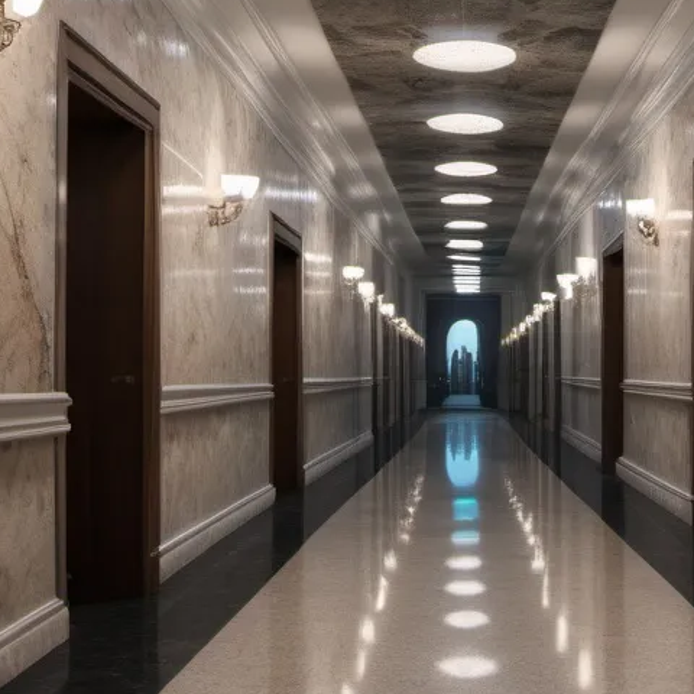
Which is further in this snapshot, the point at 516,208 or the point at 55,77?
the point at 516,208

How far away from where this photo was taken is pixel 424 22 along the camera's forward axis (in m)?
8.89

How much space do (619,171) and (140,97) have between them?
294 inches

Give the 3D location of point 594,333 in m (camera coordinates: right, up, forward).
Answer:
(2.96, 0.16, 15.16)

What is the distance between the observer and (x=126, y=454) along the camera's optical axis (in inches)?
266

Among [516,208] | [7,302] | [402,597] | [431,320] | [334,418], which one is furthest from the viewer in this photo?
[431,320]

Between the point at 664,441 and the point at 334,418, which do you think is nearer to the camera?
the point at 664,441

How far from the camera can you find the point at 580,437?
56.7 feet

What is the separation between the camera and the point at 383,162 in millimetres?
15374

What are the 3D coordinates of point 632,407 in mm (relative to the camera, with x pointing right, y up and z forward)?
(2776, -583, 12386)

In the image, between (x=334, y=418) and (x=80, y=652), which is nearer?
(x=80, y=652)

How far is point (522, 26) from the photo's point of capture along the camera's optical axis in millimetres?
8939

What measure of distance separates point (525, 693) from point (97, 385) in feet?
10.2

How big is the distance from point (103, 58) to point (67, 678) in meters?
2.75

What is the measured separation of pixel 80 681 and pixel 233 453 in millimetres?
4560

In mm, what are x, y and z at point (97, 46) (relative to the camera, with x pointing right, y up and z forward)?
(-1138, 1375, 5892)

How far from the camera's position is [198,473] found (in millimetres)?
8220

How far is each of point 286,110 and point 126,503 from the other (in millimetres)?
5369

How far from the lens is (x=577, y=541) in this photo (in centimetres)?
832

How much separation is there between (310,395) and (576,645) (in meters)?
8.25

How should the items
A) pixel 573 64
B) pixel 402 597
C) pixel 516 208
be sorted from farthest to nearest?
pixel 516 208 > pixel 573 64 > pixel 402 597

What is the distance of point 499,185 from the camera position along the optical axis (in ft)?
56.4

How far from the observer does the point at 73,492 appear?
6784mm
